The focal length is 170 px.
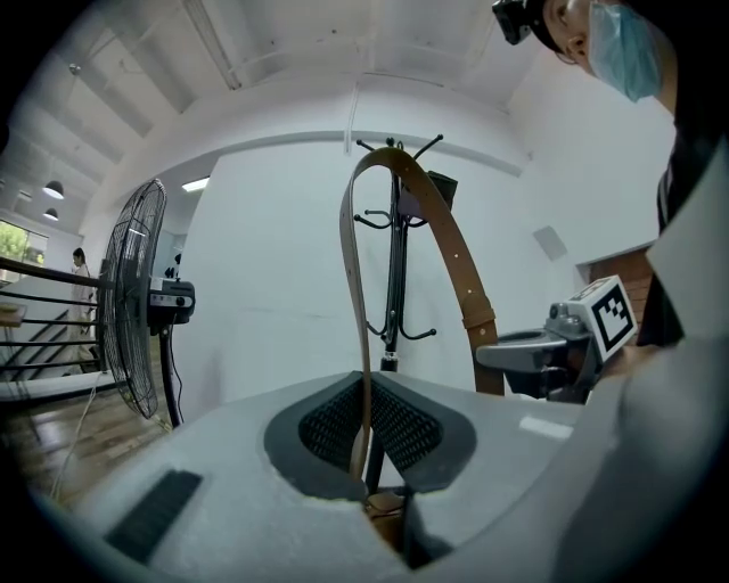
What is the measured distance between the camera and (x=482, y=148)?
89.0 cm

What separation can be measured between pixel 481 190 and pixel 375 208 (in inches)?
27.92

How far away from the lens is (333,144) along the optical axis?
89.6 centimetres

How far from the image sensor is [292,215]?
0.830 m

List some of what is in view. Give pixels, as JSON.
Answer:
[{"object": "strap", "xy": [359, 285]}]

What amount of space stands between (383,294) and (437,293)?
262 mm

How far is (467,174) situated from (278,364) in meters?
1.535

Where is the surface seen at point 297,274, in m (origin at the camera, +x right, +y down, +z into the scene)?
(-0.321, -0.070, 0.784)

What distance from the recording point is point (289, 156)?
88.8cm

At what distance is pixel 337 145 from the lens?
895 mm

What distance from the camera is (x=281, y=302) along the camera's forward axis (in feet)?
2.509

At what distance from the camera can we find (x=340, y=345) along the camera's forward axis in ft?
2.419

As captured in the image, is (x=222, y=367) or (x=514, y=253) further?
(x=514, y=253)

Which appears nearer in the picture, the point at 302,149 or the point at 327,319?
the point at 327,319

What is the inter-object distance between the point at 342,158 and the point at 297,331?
3.291ft

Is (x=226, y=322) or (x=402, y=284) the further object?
(x=226, y=322)

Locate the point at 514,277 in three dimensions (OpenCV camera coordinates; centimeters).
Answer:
(84.0, -7.0, 79.3)

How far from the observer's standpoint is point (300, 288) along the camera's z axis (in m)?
0.774
